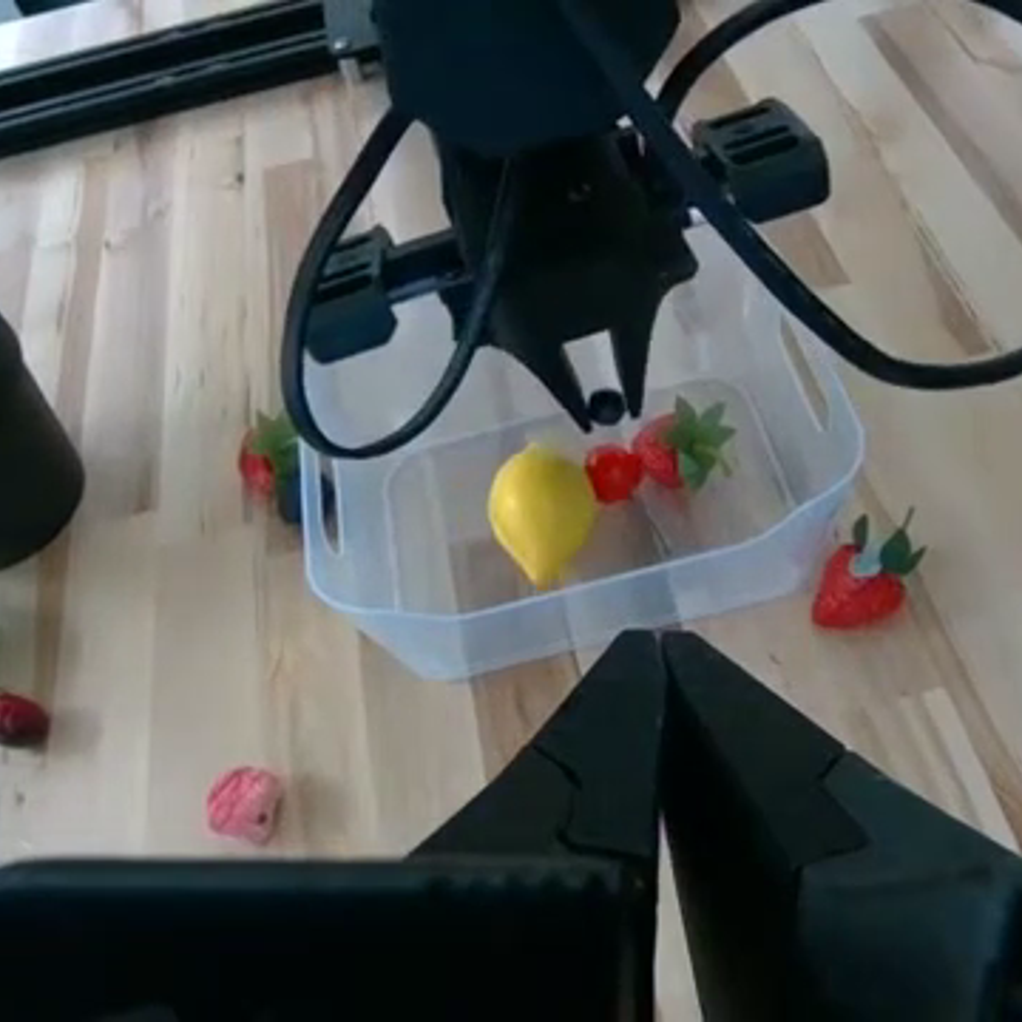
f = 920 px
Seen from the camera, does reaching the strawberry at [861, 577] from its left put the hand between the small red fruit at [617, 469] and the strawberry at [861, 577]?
yes
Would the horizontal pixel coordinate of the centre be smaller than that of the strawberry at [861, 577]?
yes
